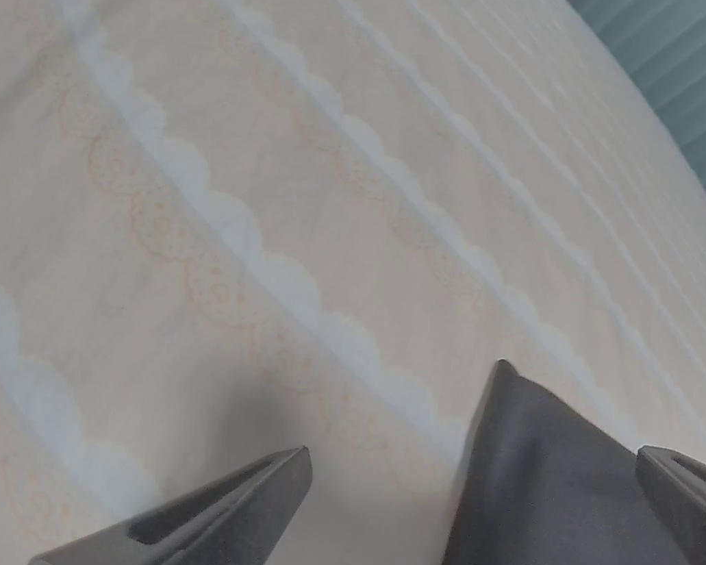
Which is at a greater distance from the camera, the spot at (566, 114) or the spot at (329, 529)?
spot at (566, 114)
What's the additional depth of the spot at (700, 39) compared with the spot at (448, 168), in centimetres?
50.6
Which is the closer of the two, the spot at (392, 268) or the spot at (669, 124)?
spot at (392, 268)
